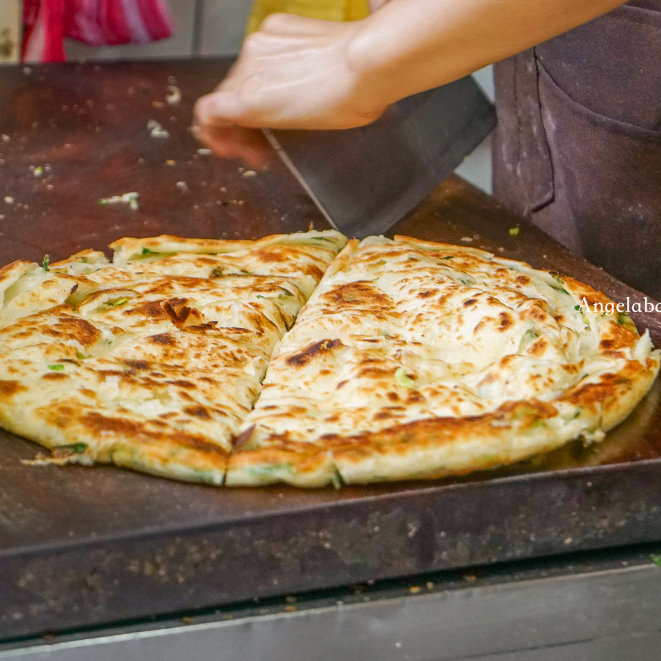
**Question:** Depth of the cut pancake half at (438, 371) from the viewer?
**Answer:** 29.9 in

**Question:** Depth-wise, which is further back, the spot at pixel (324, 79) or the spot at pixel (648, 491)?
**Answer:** The spot at pixel (324, 79)

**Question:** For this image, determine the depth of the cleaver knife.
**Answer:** 35.6 in

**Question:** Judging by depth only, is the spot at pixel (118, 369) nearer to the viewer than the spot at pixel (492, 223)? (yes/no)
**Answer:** Yes

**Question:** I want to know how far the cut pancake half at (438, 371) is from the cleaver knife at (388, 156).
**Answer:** 7.1 in

